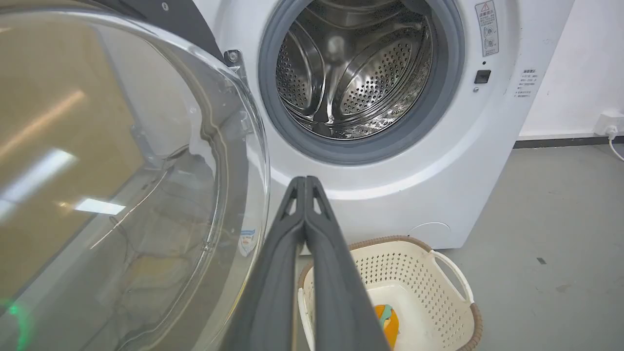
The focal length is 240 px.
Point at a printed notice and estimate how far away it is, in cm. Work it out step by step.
Pixel: (525, 89)
Opposite edges: (522, 97), (532, 69)
Apparent size = √((532 - 522)² + (97 - 69)²) = 30 px
Actual size ≈ 4.5 cm
Distance from the camera = focal length × actual size / apparent size = 240 × 4.5 / 30 = 36.0 cm
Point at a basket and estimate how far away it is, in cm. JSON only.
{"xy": [406, 282], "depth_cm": 57.0}
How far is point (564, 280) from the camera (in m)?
0.56
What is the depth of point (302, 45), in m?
0.69
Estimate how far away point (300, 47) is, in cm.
69.7
